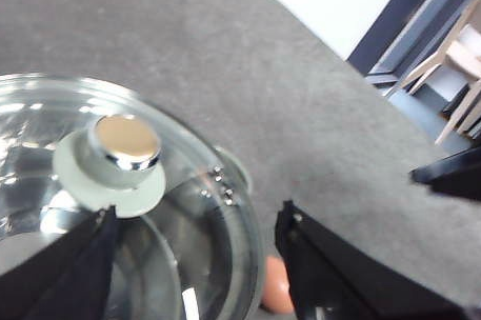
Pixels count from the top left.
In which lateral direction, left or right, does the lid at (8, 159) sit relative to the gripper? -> left
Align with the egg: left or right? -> right
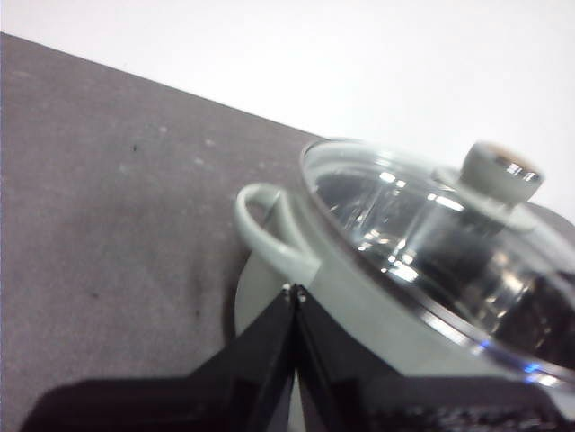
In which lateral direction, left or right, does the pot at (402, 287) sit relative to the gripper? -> right
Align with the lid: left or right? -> right
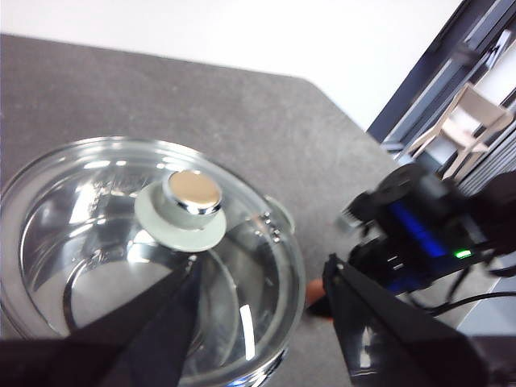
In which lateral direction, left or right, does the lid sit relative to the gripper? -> left
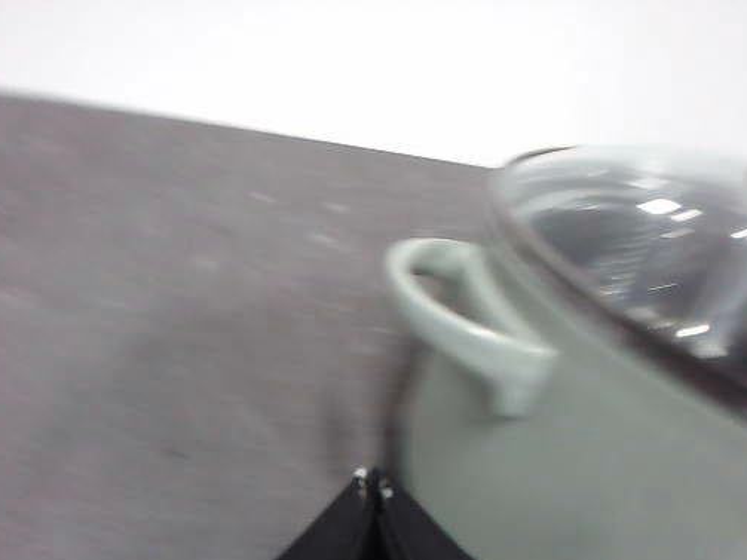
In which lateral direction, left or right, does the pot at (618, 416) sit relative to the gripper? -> right
